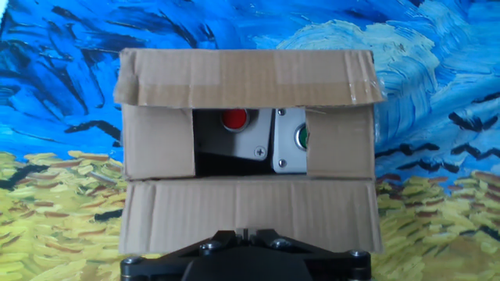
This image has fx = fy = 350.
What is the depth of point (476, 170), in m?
0.434
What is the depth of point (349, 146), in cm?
29.0
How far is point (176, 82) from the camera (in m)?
0.282
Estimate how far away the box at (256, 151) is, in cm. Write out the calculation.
True size ≈ 20.2 cm
Endpoints: (124, 151), (373, 151)
Size in the image = 373 − 124 = 249 px
Depth = focal length × true size / size in the image = 350 × 20.2 / 249 = 28.4 cm
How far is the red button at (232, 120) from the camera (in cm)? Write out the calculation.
True size ≈ 2.5 cm
Endpoints: (222, 120), (248, 120)
Size in the image = 248 − 222 = 26 px
Depth = focal length × true size / size in the image = 350 × 2.5 / 26 = 33.7 cm
